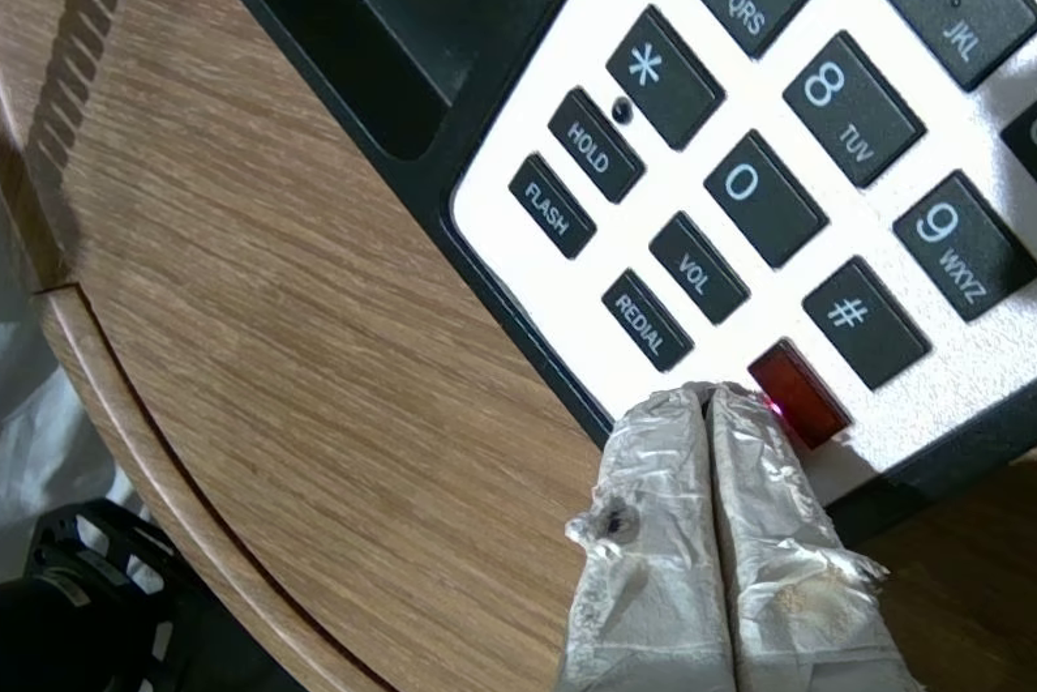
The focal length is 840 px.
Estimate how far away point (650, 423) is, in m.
0.115
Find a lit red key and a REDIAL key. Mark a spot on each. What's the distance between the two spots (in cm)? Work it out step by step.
Lit red key: pixel (797, 394), depth ≈ 11.2 cm
REDIAL key: pixel (648, 320), depth ≈ 11.9 cm
Difference in the image plane ≈ 2.2 cm
Depth difference = 11.9 - 11.2 = 0.7 cm
Straight-line distance = sqrt(difference in the image plane^2 + depth difference^2) = sqrt(2.2^2 + 0.7^2) = 2.3 cm
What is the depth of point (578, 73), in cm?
10.6
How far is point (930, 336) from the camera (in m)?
0.099
